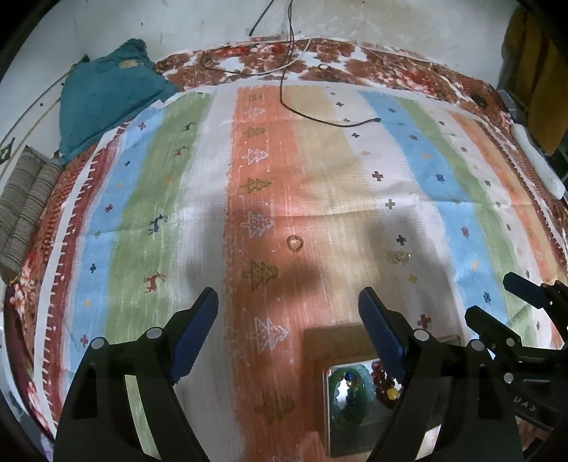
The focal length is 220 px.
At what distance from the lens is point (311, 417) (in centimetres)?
16.3

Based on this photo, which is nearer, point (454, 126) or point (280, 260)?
point (280, 260)

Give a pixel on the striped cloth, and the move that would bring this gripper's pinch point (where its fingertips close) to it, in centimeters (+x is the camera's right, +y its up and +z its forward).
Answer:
[319, 171], offset (4.8, 13.1, 18.9)

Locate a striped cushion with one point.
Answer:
(25, 213)

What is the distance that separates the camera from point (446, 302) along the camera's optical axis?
8.70 inches

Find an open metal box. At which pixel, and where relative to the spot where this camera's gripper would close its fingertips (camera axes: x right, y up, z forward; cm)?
(325, 398), offset (3.0, -9.2, 0.2)

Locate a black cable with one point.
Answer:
(319, 119)

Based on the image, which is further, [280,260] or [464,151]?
[464,151]

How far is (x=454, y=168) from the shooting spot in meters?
0.34

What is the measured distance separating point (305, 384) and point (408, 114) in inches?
23.48

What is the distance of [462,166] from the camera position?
0.35 metres

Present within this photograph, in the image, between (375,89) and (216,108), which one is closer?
(216,108)

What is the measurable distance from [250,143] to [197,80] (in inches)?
16.14

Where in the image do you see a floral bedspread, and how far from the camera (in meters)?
(248, 60), 0.526 meters

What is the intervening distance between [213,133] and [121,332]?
1.182ft

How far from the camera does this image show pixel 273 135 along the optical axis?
35.9cm

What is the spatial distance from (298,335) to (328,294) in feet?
0.18

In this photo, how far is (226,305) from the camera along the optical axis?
219mm

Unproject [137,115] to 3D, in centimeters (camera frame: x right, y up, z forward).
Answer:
(-38.0, 30.1, 39.6)

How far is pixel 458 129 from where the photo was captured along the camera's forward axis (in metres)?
0.44

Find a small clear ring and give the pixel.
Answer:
[294, 243]

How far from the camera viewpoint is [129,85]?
399 mm

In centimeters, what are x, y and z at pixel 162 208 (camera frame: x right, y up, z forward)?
(-18.1, 3.8, 27.6)
